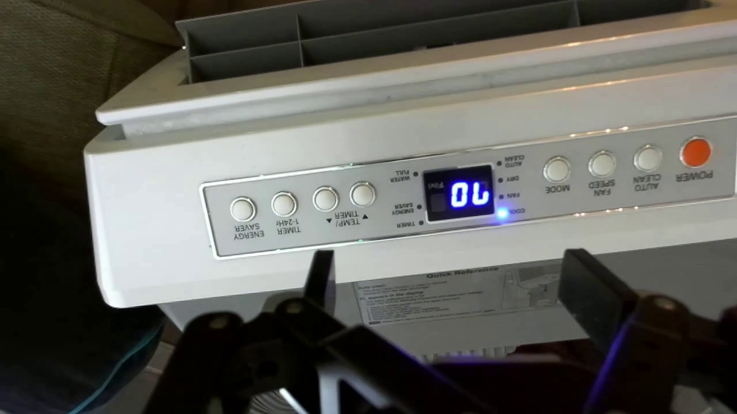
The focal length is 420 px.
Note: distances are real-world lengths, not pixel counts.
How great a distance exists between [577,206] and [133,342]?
0.366 meters

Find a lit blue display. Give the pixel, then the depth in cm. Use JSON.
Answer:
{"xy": [459, 194], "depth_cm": 25.2}

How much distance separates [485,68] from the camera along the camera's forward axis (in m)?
0.247

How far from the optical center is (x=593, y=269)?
5.49 inches

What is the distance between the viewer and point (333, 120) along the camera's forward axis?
24.7 centimetres

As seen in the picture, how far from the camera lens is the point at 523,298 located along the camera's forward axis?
0.314 metres

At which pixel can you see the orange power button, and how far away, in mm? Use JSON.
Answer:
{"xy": [696, 152], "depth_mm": 242}

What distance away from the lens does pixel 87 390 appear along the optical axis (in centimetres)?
33.8

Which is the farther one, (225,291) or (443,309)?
(443,309)

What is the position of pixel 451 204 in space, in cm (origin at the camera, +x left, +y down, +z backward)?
(-4.8, -0.3, -25.4)

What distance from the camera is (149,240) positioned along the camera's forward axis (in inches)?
10.48

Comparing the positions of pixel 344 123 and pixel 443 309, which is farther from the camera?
pixel 443 309

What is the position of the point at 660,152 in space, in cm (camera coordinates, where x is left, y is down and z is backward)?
(-16.6, -3.3, -24.2)

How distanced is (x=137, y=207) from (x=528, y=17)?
0.287m

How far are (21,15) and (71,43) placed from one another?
3.6 centimetres

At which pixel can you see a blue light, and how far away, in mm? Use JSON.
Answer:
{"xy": [502, 214], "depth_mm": 254}

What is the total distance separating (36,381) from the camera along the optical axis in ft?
1.050

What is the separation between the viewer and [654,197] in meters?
0.249

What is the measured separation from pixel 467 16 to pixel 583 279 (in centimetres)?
21.5

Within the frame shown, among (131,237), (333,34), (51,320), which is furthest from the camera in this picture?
(51,320)
